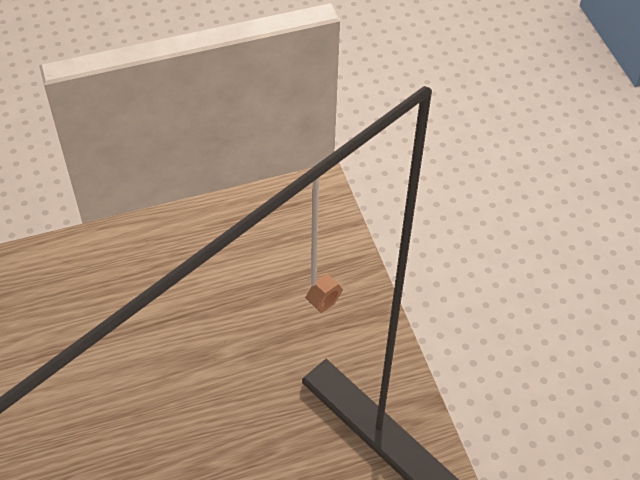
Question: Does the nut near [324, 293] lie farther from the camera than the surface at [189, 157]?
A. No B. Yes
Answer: A

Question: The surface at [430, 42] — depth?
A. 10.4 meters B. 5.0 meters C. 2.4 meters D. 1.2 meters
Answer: C

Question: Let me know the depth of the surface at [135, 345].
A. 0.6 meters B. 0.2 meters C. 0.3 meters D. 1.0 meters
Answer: D

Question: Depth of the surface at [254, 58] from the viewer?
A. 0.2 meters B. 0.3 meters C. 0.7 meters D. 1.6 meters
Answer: D

